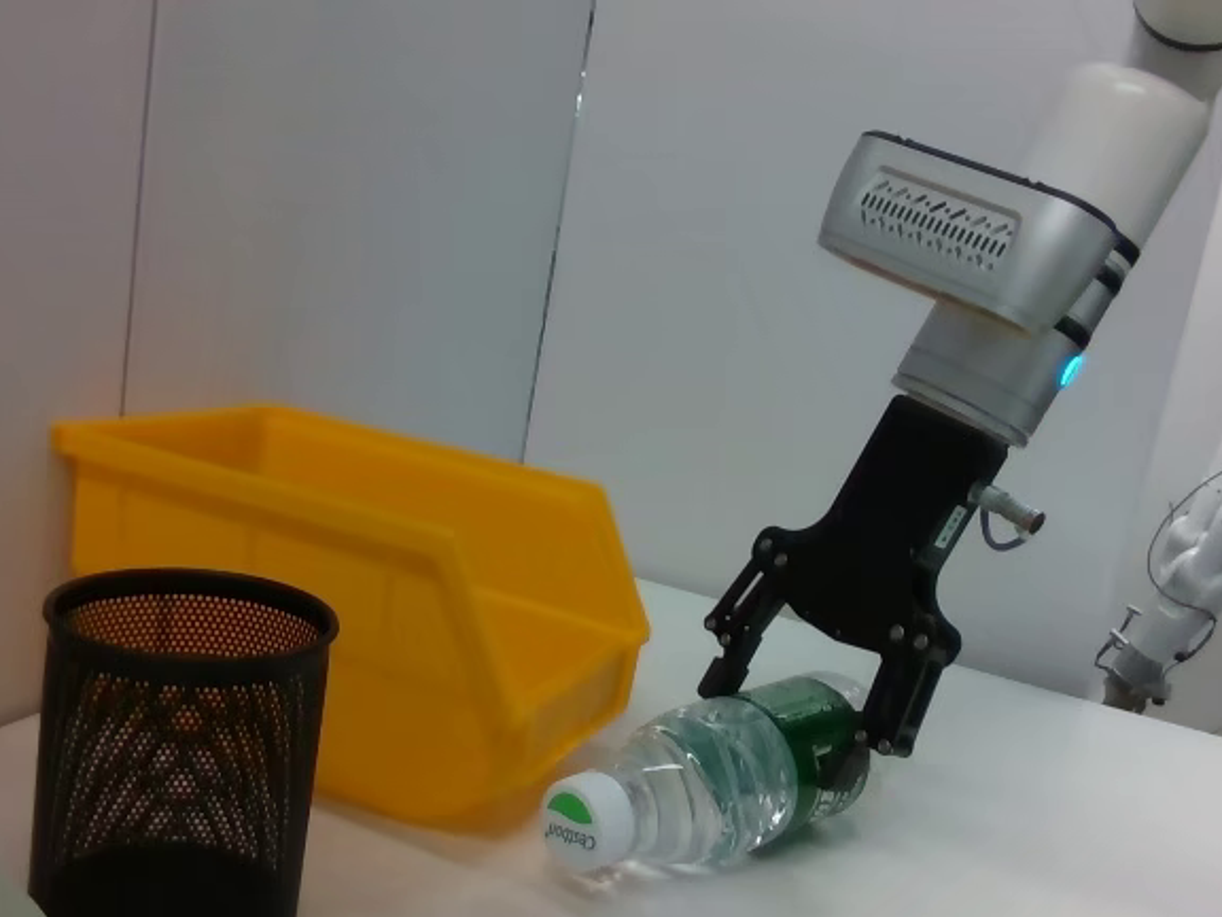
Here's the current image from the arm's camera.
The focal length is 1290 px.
Prompt: What is the depth value of the bottle located at 707,784? No need to be exact. Write numbers in words.
Response: Four hundred sixty-three millimetres

Prompt: What is the depth value of the pen holder located at 175,784? No need to be exact. Write numbers in words.
Response: Three hundred fifty-seven millimetres

Prompt: i wonder if the bottle located at 707,784 is wider than 44 millimetres
Answer yes or no.
Response: Yes

